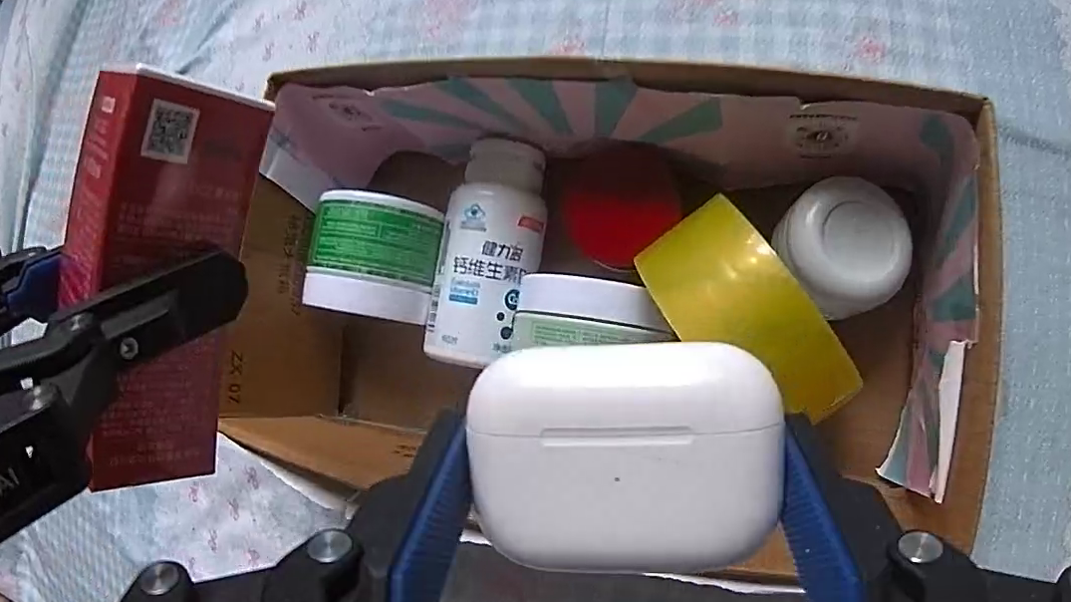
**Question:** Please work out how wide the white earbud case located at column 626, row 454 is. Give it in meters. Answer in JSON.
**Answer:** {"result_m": 0.053}

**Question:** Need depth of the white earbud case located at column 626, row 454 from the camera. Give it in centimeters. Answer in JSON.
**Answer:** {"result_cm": 9.5}

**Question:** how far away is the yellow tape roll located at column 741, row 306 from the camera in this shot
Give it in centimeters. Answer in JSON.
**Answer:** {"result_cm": 19.2}

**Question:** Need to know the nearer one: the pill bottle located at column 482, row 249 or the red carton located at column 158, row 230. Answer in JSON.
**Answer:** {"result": "red carton"}

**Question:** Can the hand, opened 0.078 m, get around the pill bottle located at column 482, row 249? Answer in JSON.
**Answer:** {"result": true}

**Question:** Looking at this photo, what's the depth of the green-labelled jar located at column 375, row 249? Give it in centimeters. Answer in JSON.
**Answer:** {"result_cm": 26.0}

